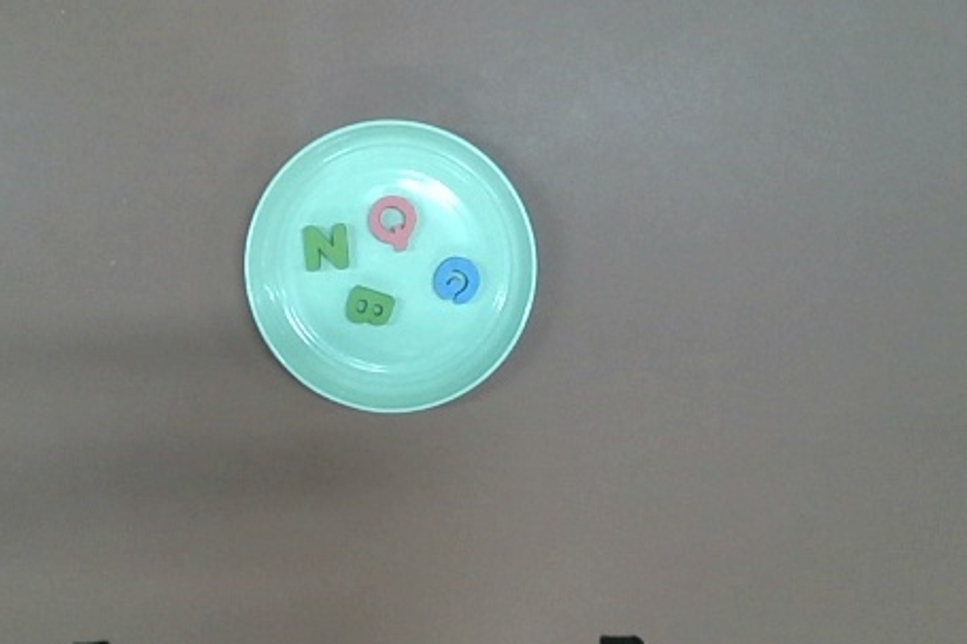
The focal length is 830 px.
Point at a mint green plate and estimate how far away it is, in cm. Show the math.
Position in the image: (389, 245)
Endpoints: (245, 266), (536, 266)
Span in pixels = 536 - 245 = 291 px
True span ≈ 19.8 cm
Distance = focal length · true span / span in pixels = 830 · 19.8 / 291 = 56.5 cm
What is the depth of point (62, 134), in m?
0.57
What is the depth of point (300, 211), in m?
0.57
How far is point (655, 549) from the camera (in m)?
0.61
